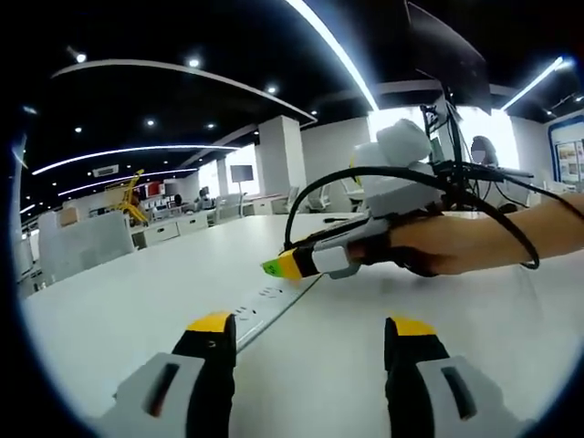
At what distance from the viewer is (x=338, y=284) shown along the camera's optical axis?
0.217 m

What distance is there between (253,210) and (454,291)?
2694mm

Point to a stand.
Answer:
(453,128)

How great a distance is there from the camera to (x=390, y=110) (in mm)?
3543

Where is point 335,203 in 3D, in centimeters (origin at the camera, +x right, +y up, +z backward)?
(70.2, 49.9, -457.8)

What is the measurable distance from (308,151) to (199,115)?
9.863ft

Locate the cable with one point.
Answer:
(392, 169)

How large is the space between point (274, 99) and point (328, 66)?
1155mm

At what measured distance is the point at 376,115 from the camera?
376.5 cm

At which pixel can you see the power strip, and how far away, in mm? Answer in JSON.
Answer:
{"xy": [269, 306], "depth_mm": 183}

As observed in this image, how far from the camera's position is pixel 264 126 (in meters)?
3.839

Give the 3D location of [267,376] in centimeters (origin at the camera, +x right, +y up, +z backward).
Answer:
(-2.6, -10.2, -9.8)

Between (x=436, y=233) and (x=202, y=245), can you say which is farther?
(x=202, y=245)

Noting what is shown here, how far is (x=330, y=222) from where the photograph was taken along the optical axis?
563 mm

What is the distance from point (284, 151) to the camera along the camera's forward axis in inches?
148.06

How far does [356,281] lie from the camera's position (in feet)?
0.715

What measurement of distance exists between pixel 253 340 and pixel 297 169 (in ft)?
13.665

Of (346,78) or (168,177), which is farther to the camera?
(168,177)

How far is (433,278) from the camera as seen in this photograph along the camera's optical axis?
18.5 centimetres

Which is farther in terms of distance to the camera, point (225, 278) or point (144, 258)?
point (144, 258)
